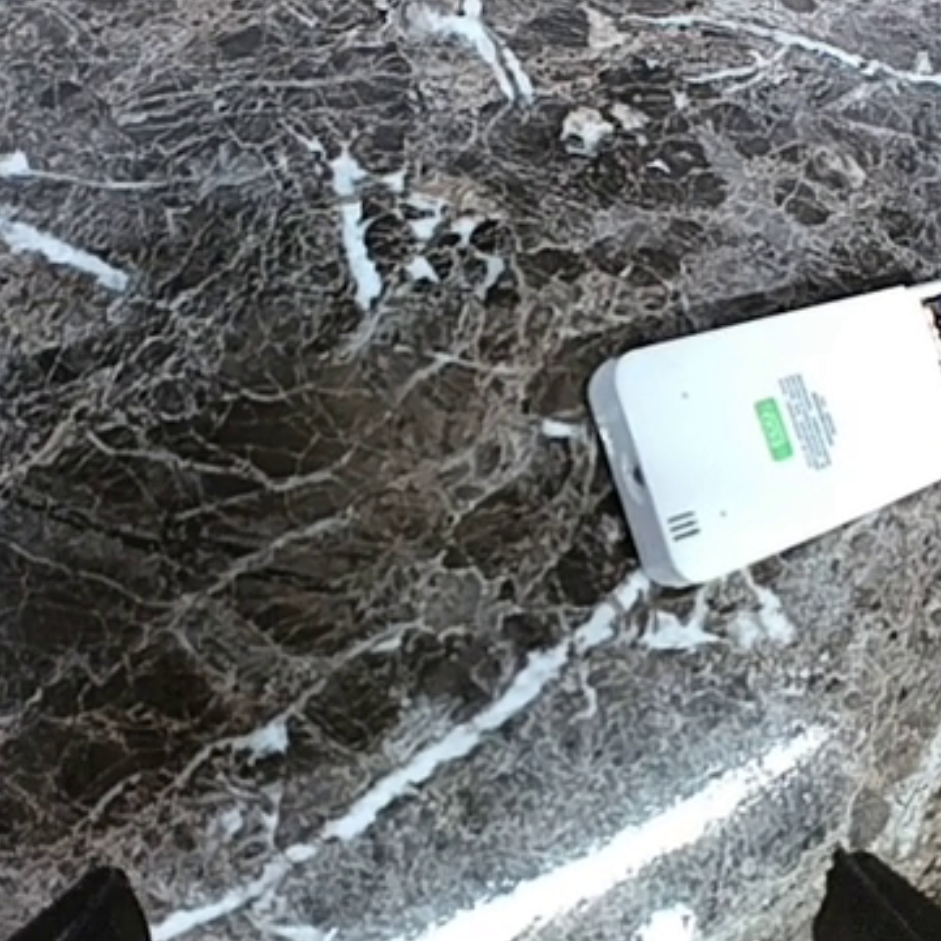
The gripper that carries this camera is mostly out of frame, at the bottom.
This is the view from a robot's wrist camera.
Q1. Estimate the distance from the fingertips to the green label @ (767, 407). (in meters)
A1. Approximately 0.145 meters

